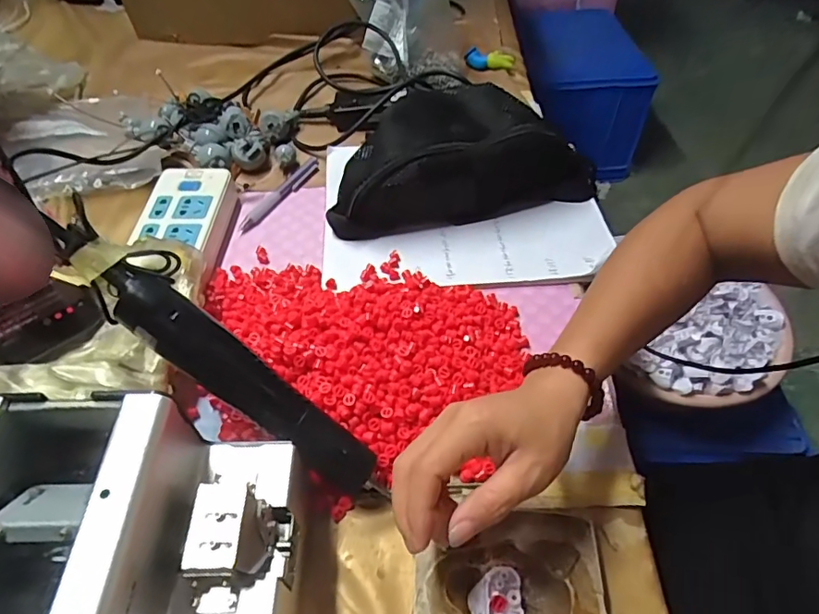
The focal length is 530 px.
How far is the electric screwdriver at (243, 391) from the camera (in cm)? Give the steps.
Edges: (105, 270), (373, 485)
True size across the view ≈ 23.2 cm
Apparent size = √((373 − 105)² + (485 − 270)²) = 344 px
Depth = focal length × true size / apparent size = 530 × 23.2 / 344 = 35.7 cm
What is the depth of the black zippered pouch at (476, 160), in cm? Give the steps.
Edges: (326, 212), (593, 168)
True size across the view ≈ 28.4 cm
Apparent size = √((593 − 326)² + (212 − 168)²) = 271 px
Depth = focal length × true size / apparent size = 530 × 28.4 / 271 = 55.5 cm
